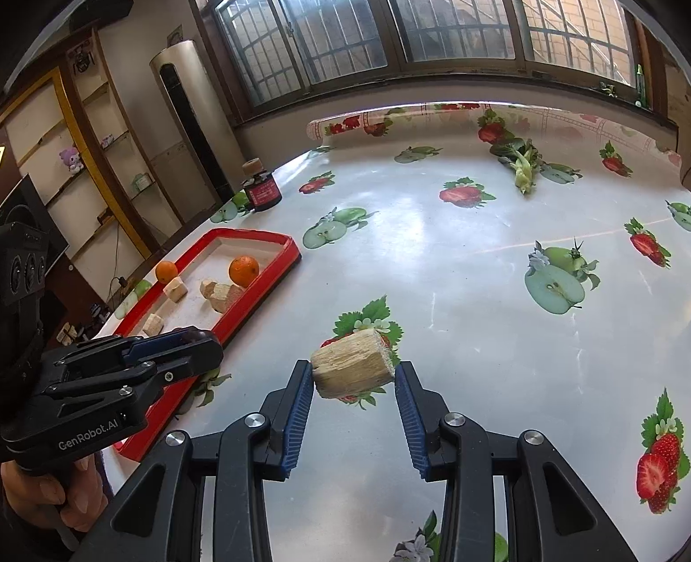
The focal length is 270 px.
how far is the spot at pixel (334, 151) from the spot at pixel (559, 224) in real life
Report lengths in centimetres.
roughly 53cm
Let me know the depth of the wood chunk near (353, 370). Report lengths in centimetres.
roughly 11cm
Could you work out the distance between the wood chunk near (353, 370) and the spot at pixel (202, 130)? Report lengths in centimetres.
roughly 207cm
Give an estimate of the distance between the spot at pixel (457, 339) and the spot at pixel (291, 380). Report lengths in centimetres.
roughly 13cm
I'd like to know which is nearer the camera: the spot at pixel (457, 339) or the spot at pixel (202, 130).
the spot at pixel (457, 339)
